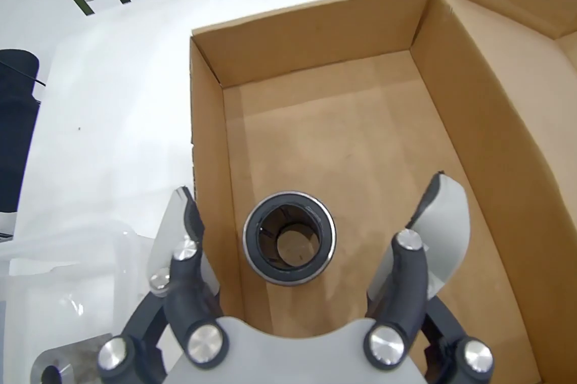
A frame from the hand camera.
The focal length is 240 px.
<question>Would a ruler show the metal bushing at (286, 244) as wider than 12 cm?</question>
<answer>nope</answer>
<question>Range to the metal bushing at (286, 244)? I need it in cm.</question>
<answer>19.4 cm</answer>
